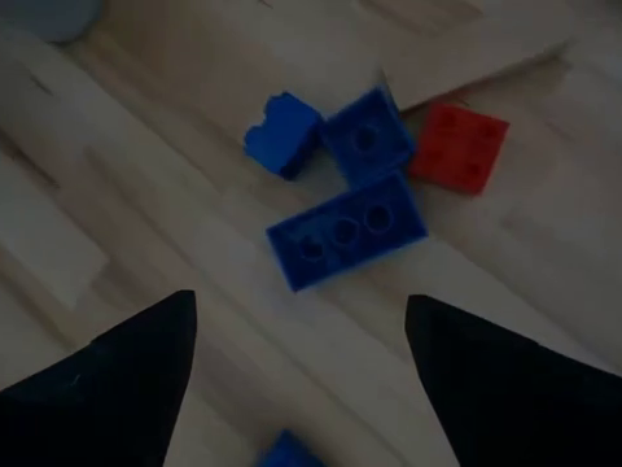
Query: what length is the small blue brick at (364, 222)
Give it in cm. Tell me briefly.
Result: Around 6.3 centimetres, longest side.
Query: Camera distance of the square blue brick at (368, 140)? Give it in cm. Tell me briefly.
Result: The camera is 18.1 centimetres from the square blue brick at (368, 140).
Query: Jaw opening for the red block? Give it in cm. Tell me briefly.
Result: Somewhere near 3.1 centimetres.
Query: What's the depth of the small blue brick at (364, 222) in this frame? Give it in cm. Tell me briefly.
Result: Somewhere near 18.0 centimetres.
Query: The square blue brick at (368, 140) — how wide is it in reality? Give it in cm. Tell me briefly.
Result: 3.1 centimetres wide.
